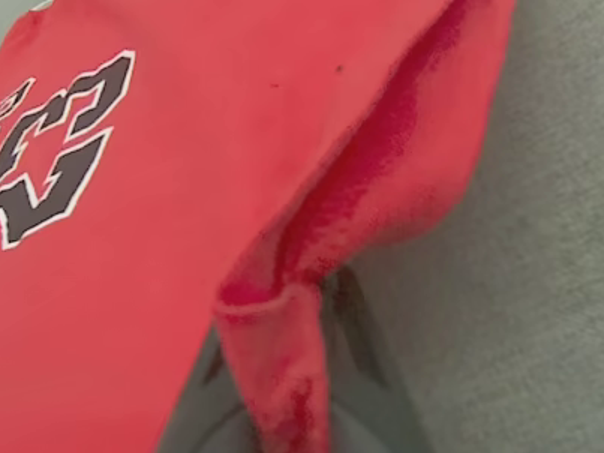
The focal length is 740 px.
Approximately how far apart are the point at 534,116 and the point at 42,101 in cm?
17.7

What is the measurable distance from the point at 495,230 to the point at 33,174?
0.503ft

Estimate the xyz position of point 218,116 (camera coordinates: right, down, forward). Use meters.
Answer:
(-0.021, -0.028, 0.187)

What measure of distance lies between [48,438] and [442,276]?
9.5cm

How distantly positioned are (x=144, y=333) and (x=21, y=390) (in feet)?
0.122

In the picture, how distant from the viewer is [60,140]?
0.766ft

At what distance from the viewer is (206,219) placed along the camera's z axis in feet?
0.565

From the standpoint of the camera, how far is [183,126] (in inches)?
7.67

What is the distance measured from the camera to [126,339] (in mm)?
168

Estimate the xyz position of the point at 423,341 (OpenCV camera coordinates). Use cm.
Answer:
(2.2, 2.1, 13.7)

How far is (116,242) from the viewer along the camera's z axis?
190mm

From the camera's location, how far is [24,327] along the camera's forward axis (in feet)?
0.623

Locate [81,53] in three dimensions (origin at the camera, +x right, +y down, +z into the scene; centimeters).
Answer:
(-7.8, -6.2, 25.9)

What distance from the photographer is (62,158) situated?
0.745 feet

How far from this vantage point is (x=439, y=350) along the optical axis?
0.442 ft

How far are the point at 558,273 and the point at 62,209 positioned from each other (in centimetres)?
14.1

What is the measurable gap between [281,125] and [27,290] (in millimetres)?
85

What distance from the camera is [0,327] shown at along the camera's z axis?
19.4 centimetres
